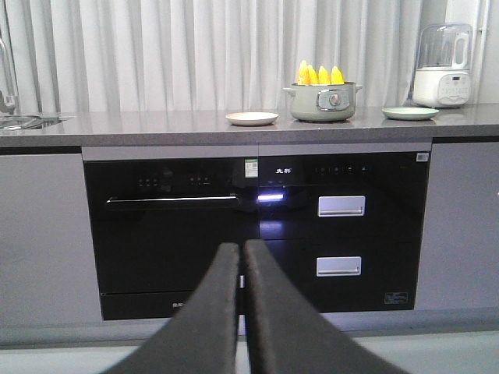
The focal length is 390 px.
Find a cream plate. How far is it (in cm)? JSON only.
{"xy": [251, 118], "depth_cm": 148.5}
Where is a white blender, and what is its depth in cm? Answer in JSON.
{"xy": [442, 65], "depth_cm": 175.8}
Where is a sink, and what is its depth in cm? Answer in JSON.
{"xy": [26, 121], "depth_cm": 158.2}
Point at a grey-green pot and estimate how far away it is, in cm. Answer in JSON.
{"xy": [323, 104], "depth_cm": 135.2}
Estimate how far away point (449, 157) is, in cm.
132.4
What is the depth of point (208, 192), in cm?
133.7
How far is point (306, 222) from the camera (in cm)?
138.1
